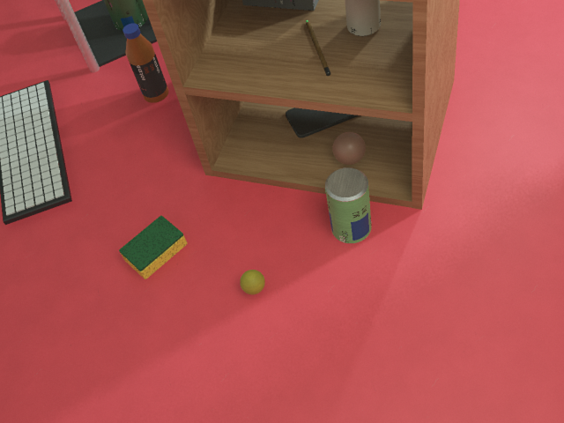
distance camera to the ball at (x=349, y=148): 117.9 cm.
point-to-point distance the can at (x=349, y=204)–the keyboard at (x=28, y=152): 68.3 cm.
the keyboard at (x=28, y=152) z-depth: 136.0 cm.
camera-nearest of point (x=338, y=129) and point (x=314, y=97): Point (x=314, y=97).
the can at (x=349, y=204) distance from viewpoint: 105.6 cm.
